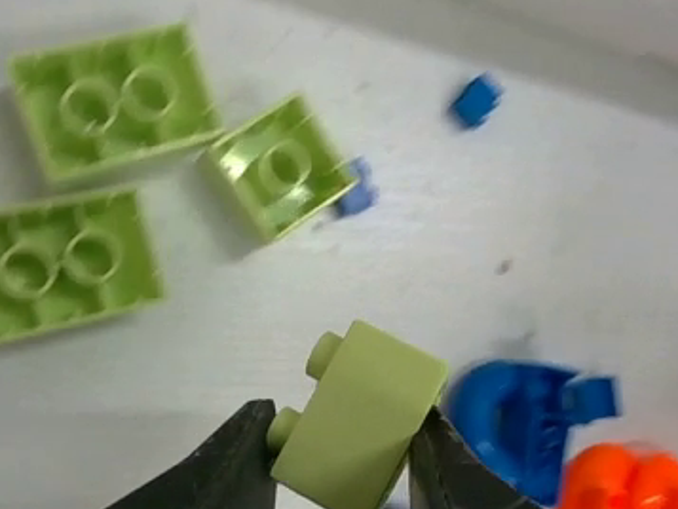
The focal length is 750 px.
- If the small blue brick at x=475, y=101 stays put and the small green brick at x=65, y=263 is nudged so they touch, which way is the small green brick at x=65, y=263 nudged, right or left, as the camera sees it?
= right
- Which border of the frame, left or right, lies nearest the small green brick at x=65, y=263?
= left
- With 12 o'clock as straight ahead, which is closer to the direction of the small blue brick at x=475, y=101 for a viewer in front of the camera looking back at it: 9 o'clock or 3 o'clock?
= 9 o'clock
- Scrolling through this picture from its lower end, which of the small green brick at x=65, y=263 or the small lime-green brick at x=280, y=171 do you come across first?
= the small green brick
